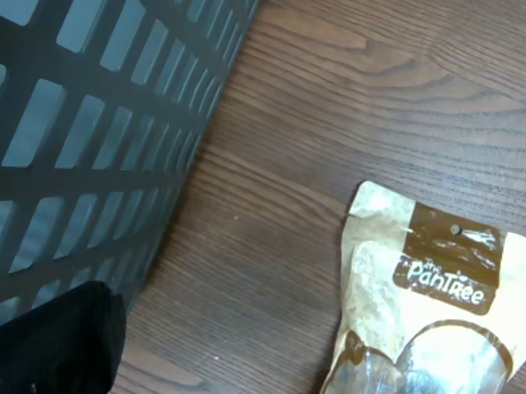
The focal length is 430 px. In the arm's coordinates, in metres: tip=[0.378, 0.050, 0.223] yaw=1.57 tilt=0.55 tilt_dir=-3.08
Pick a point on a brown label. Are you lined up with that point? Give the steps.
Brown label: pixel (449, 265)
Where the gripper would land: (334, 230)
Gap right in the picture ≈ 0.081 m
Gap up in the picture ≈ -0.022 m
Picture right, in the arm's axes = (cos(yaw), sin(yaw)) = (cos(1.57), sin(1.57)) = (0.001, 1.000)
Picture up, in the arm's axes = (-sin(yaw), cos(yaw)) = (-1.000, 0.001)
Move = gap right * picture right + gap up * picture up = 0.081 * (0.001, 1.000) + (-0.022) * (-1.000, 0.001) = (0.022, 0.081) m
Goal = tip + move = (0.378, 0.050) + (0.022, 0.081) = (0.400, 0.131) m
Length of the move = sqrt(0.022^2 + 0.081^2) = 0.084 m
Lined up (within 0.02 m)? 0.084 >= 0.02, so no
